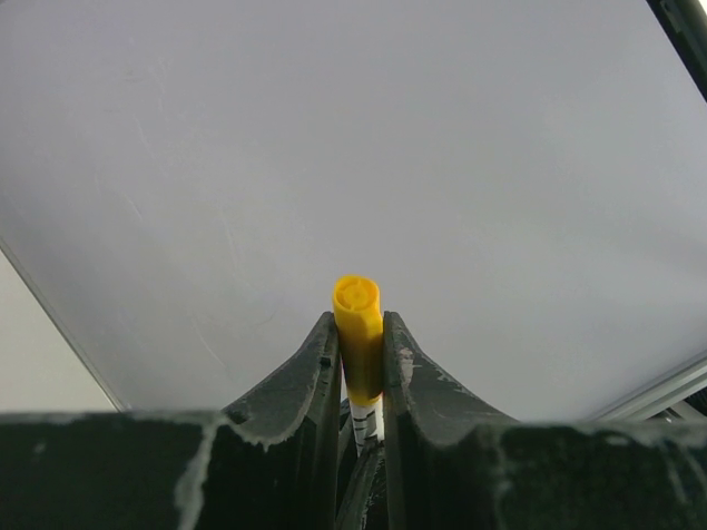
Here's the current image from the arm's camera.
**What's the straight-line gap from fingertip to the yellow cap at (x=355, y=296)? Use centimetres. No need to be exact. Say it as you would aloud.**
Three centimetres

